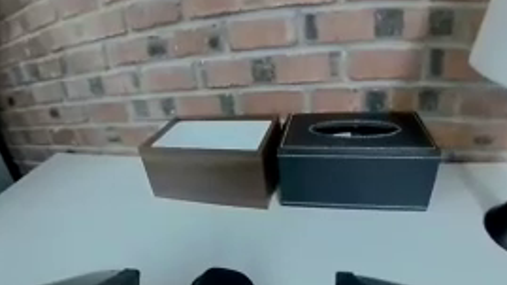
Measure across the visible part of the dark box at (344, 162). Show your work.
Actual size: about 20.4 cm
Edges: (279, 162), (440, 162)
Size in pixels = 440 - 279 = 161 px
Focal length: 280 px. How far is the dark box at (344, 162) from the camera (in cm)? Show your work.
Depth = focal length * actual size / size in pixels = 280 * 20.4 / 161 = 35.5 cm
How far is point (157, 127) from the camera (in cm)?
57.8
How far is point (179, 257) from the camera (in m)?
0.356
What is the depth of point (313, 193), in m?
0.380
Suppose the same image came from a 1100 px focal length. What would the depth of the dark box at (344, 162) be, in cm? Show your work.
Depth = focal length * actual size / size in pixels = 1100 * 20.4 / 161 = 139.4 cm
